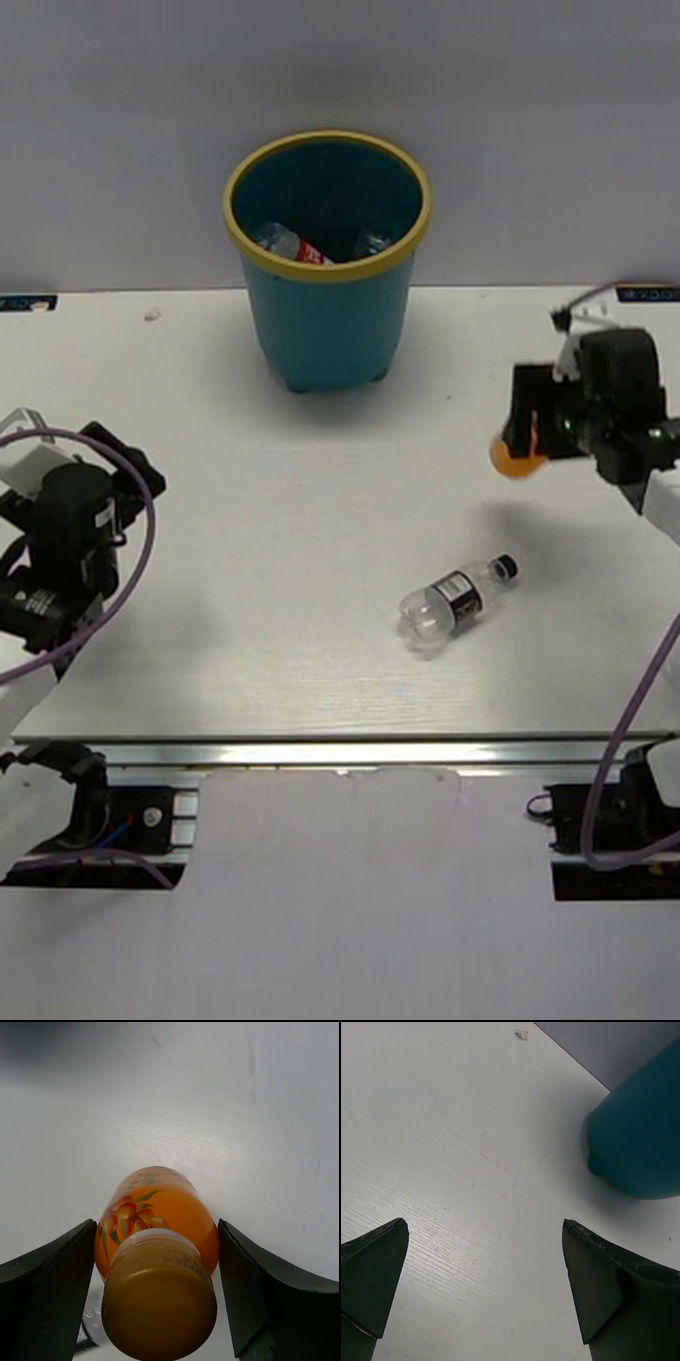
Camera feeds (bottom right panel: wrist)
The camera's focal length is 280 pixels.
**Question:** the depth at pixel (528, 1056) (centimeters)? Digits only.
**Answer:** 48.4

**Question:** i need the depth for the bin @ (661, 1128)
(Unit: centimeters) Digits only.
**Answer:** 35.9

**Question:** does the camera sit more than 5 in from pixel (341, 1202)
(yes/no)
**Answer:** Yes

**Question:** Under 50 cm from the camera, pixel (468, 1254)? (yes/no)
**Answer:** Yes

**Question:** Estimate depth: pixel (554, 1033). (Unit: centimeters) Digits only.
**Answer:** 52.3

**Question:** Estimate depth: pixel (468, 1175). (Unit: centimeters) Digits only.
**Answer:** 36.4

